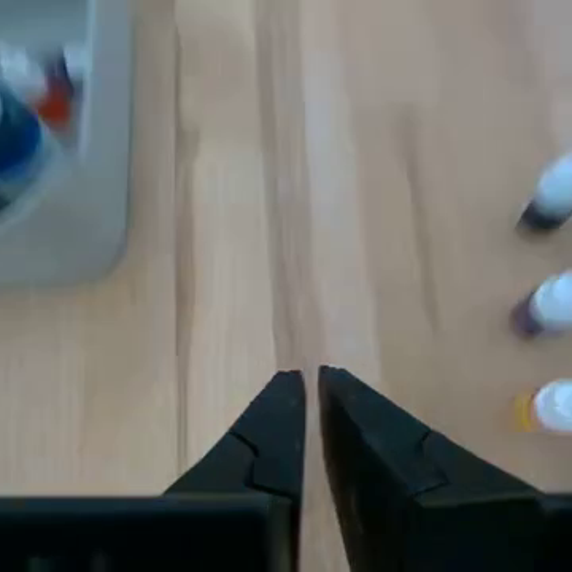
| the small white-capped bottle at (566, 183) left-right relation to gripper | Right |
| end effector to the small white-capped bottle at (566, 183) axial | 9.1 cm |
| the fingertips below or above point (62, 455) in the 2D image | Above |
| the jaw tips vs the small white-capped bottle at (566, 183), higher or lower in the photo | Lower |
